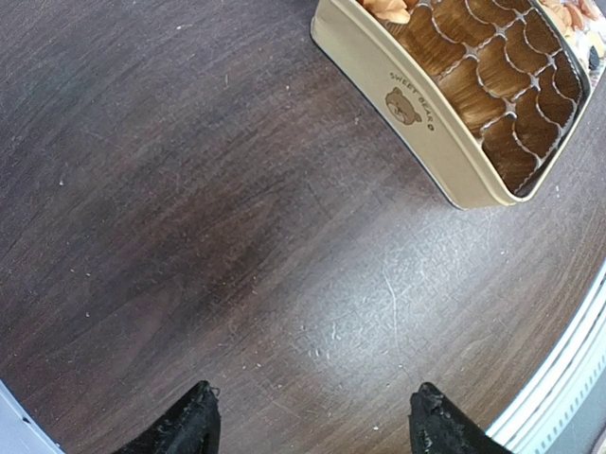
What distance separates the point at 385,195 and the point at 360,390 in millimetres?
132

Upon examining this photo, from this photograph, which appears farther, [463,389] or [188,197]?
[463,389]

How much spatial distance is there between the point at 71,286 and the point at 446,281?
0.25 meters

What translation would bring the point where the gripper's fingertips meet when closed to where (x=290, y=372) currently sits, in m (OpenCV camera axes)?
(-0.014, 0.033, 0.096)

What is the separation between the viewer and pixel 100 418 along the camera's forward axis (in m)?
0.16

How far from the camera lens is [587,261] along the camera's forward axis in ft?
0.82

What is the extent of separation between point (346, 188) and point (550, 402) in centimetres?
31.3

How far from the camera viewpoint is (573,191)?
0.24 m

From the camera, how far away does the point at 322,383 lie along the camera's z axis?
0.19 metres

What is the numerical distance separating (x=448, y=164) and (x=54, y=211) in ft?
0.83

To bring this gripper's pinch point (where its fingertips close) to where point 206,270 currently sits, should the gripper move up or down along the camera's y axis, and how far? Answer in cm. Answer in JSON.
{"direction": "up", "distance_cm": 3.4}

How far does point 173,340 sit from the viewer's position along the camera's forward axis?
17.5 cm

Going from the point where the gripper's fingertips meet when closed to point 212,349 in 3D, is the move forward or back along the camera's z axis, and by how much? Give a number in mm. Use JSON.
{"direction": "forward", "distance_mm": 87}

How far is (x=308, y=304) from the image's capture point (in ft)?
0.63

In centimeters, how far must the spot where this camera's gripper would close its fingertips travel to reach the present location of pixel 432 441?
3.9

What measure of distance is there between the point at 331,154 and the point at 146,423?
0.713 feet

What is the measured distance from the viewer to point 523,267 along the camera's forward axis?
227 millimetres

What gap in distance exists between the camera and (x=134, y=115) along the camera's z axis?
0.17 m

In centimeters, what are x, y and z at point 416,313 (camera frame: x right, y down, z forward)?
(7.2, 5.2, 20.6)

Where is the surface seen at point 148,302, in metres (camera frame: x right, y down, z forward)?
(-0.098, 0.039, 0.172)

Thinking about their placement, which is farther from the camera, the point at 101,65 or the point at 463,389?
the point at 463,389

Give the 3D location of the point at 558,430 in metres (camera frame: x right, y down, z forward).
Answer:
(0.287, 0.225, 0.245)

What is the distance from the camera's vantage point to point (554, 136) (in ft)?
0.56

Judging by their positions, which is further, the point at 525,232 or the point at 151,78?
the point at 525,232

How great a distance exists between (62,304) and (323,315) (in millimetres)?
172
